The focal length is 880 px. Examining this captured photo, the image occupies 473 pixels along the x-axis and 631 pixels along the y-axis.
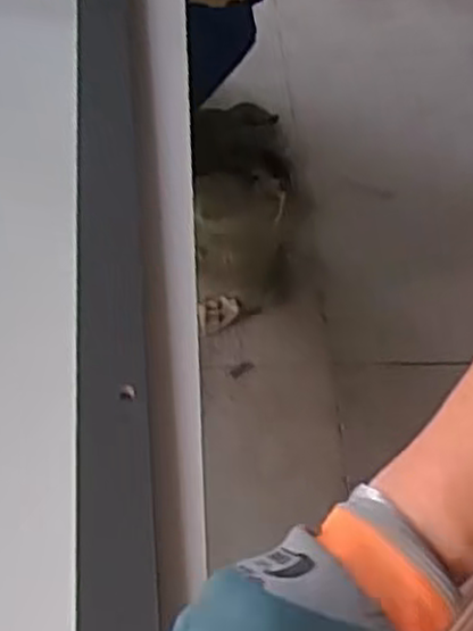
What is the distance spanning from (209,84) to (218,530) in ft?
2.229

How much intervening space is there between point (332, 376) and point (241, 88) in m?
0.649

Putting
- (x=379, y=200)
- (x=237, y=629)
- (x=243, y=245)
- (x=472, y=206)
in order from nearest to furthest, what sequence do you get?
(x=237, y=629)
(x=243, y=245)
(x=379, y=200)
(x=472, y=206)

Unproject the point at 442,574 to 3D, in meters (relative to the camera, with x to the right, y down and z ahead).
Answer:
(0.079, 0.100, 0.334)

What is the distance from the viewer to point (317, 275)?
1619 millimetres

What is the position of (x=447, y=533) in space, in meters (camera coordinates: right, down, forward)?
(0.084, 0.087, 0.345)

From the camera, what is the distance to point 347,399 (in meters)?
1.560

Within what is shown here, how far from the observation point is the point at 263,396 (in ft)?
4.990

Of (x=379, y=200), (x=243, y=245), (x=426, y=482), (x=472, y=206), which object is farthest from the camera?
(x=472, y=206)

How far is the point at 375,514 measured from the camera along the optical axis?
35.4 centimetres

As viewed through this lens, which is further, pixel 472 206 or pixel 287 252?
pixel 472 206

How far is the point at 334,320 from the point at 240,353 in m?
0.186

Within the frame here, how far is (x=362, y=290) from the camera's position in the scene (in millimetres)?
1653

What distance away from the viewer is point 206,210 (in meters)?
1.457

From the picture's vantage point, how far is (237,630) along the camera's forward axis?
30.5 centimetres

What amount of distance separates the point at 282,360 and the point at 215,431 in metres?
0.197

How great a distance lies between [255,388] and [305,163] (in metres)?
0.437

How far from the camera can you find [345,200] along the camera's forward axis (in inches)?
65.18

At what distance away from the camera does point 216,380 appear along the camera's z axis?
157.4 centimetres

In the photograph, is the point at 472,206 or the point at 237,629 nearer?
the point at 237,629

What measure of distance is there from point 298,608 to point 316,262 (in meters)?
1.331

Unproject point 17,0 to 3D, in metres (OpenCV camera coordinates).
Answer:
(-0.205, -0.296, 0.846)
